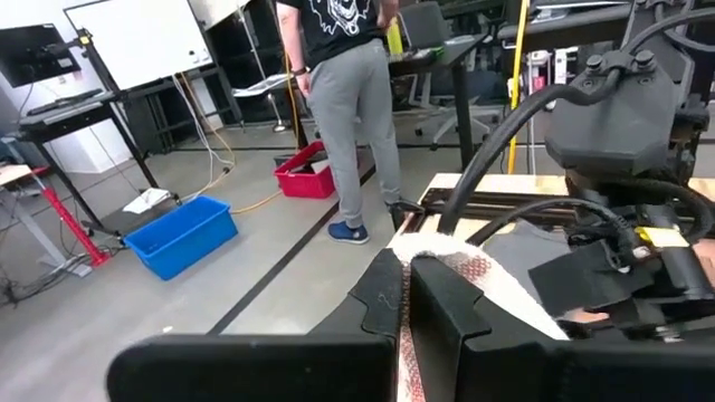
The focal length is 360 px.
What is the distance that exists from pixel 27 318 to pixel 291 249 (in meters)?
1.644

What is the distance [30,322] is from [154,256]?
0.808m

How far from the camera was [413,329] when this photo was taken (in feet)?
0.290

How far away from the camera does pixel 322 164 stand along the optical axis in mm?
2763

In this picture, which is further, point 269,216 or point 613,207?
point 269,216

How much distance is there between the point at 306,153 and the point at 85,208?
5.686 feet

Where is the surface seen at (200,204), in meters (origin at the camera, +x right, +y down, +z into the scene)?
(-1.144, 0.002, 2.575)

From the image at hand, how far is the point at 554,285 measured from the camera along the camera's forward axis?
222 millimetres

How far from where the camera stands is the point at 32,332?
6.645 ft

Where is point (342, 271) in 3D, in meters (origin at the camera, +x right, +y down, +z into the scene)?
(-0.096, 0.352, 1.895)

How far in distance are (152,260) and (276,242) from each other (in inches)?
28.96

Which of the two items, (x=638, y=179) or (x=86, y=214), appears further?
(x=86, y=214)

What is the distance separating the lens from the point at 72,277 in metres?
2.488

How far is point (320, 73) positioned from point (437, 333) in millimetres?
1622

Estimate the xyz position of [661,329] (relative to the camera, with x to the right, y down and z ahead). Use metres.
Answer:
(0.177, 0.074, 0.210)

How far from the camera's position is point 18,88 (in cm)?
230.8

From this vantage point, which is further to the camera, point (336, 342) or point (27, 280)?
point (27, 280)

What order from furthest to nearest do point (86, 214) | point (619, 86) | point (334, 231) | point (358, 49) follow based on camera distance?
point (86, 214), point (334, 231), point (358, 49), point (619, 86)

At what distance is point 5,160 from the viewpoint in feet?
7.609

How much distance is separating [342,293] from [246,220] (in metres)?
1.202

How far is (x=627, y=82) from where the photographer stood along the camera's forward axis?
0.679 ft

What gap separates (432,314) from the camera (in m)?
0.073

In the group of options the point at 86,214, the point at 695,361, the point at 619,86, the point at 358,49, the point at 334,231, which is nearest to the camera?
the point at 695,361
